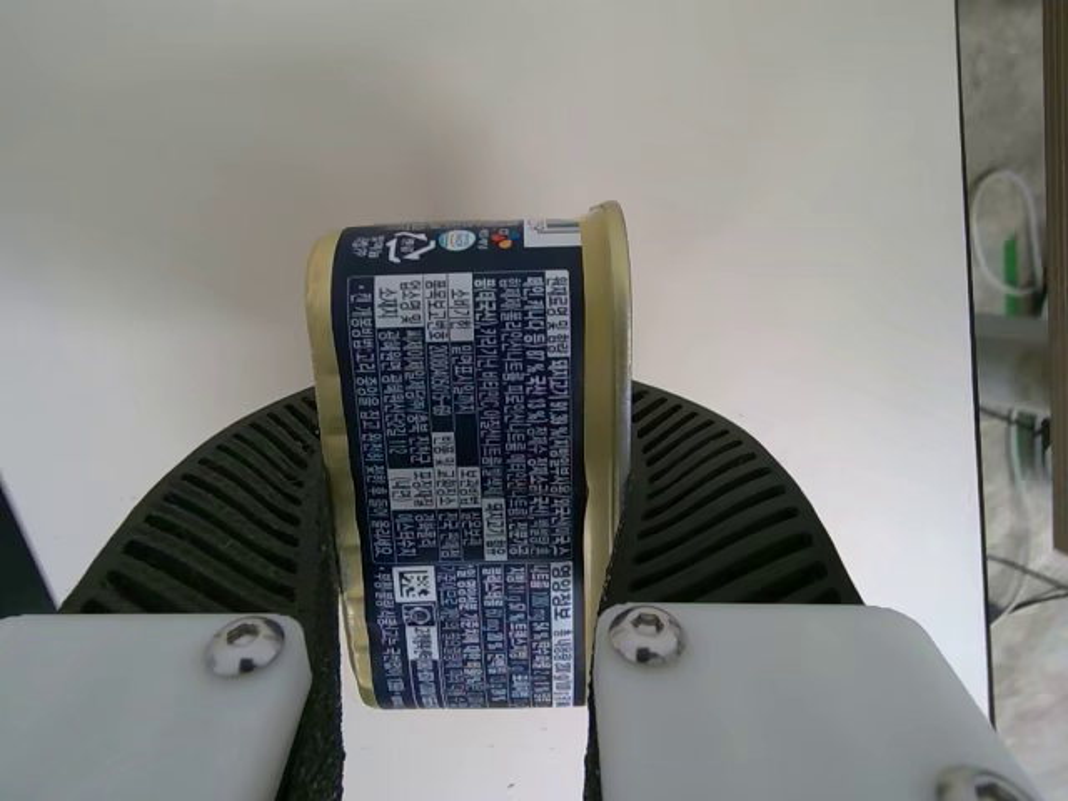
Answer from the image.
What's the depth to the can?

9.4 centimetres

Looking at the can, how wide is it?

4.5 centimetres

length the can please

8.0 centimetres

